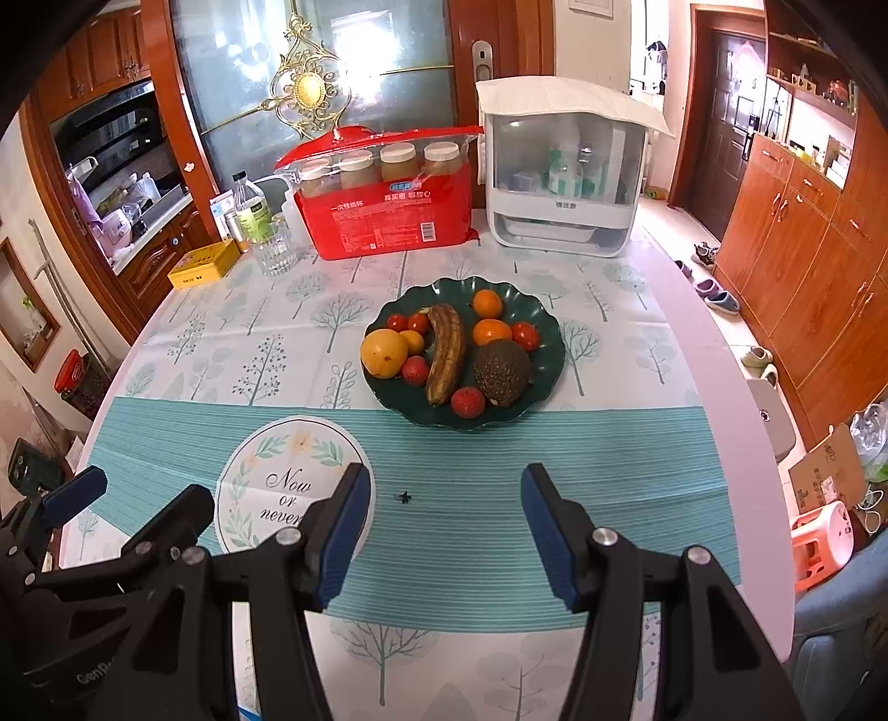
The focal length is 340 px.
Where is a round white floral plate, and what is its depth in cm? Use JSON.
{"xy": [291, 464], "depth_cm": 34.5}
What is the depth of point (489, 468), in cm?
33.1
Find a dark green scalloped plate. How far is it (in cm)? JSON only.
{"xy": [399, 396], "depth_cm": 36.7}
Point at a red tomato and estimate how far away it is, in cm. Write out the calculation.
Position in the image: (525, 334)
Opposite edges: (514, 324), (538, 348)
Size in pixels = √((538 − 514)² + (348 − 324)²) = 34 px
True size ≈ 4.0 cm
Depth = focal length × true size / size in pixels = 340 × 4.0 / 34 = 40.0 cm
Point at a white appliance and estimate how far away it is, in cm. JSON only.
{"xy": [562, 148], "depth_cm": 41.1}
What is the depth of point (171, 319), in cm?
55.1
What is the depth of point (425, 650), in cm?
22.7
